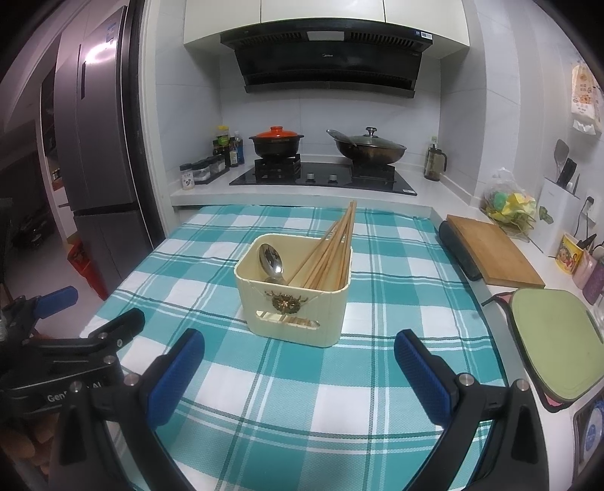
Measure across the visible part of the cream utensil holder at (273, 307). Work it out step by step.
True size ~ 15.0 cm
Edge pixels: (235, 278), (347, 297)
Size in the image = sqrt((347 - 235)**2 + (297 - 278)**2) = 114 px
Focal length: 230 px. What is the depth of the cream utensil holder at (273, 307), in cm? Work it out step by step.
Distance = focal length * true size / size in the image = 230 * 15.0 / 114 = 30.3 cm
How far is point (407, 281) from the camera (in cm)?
47.2
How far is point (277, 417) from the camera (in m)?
0.257
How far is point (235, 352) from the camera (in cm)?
34.4
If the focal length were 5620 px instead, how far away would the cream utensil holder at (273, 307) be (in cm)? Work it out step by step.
Distance = focal length * true size / size in the image = 5620 * 15.0 / 114 = 739.5 cm
